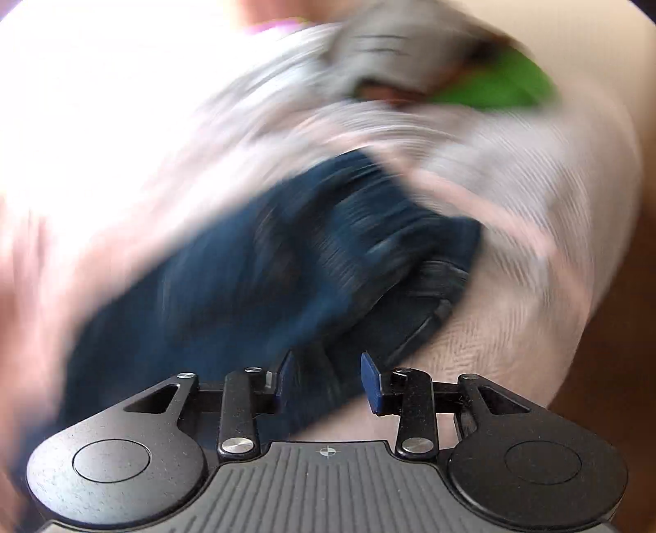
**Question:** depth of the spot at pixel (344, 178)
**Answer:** Depth: 28.6 centimeters.

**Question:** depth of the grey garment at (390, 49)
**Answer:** Depth: 36.2 centimeters.

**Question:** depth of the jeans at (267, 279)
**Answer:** Depth: 26.3 centimeters.

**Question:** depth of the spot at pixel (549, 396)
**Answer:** Depth: 18.1 centimeters.

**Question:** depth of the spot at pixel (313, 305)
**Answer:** Depth: 24.1 centimeters.

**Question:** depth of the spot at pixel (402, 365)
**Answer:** Depth: 21.5 centimeters.

